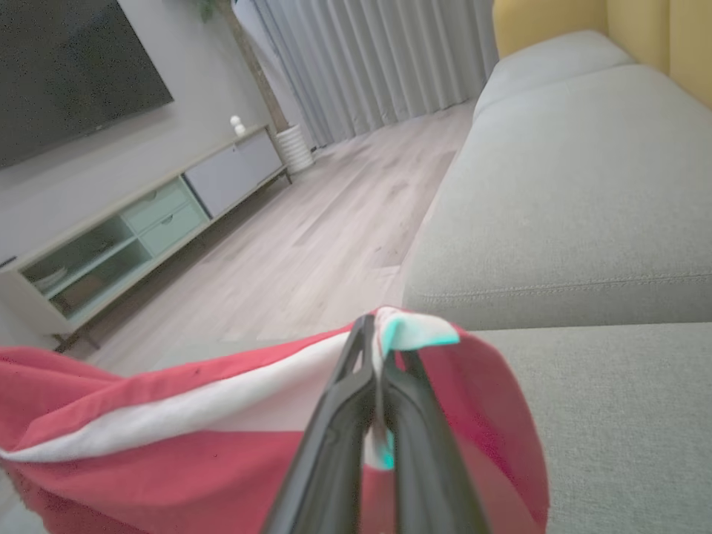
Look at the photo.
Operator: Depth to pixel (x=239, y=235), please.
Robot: 7.9 ft
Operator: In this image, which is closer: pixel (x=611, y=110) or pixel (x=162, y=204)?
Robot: Pixel (x=611, y=110)
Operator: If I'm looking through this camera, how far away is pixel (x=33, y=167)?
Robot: 6.3 ft
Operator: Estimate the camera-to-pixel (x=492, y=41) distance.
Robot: 9.6 ft
